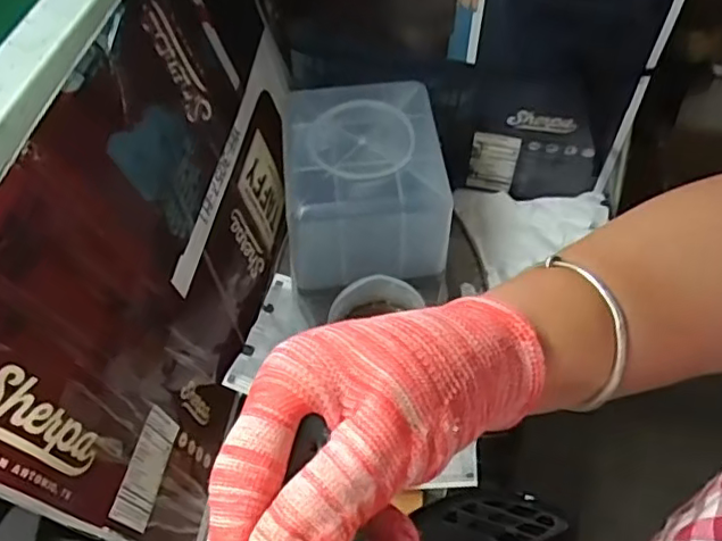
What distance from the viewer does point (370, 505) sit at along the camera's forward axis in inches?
7.80

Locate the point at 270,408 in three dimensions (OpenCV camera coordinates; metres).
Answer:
(-0.028, 0.042, 0.205)

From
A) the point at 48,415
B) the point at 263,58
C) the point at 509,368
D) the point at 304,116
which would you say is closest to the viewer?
the point at 509,368

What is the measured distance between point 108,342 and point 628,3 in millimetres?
473

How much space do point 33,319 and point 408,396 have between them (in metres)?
0.261

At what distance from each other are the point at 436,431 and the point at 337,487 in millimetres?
37

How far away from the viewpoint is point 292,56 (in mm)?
671

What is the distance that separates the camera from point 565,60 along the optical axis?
575mm

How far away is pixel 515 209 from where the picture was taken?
0.716 m

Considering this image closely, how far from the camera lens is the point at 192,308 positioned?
1.761 ft

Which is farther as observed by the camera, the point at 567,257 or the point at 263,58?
the point at 263,58

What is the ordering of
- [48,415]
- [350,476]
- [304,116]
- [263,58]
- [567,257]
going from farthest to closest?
[263,58], [304,116], [48,415], [567,257], [350,476]

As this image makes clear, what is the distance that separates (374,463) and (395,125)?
411mm

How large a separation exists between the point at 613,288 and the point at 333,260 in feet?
1.072

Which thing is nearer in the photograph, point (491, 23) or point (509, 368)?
point (509, 368)

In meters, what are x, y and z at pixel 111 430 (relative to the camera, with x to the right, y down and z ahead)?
(-0.164, 0.105, 0.444)

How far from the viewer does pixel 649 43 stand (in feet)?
1.867

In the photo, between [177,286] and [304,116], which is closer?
[177,286]

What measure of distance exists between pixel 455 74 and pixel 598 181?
0.193m

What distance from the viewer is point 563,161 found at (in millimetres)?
669

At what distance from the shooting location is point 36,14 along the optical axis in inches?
17.54

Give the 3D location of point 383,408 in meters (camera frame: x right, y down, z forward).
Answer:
(0.007, 0.042, 0.204)

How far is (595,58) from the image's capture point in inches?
22.65
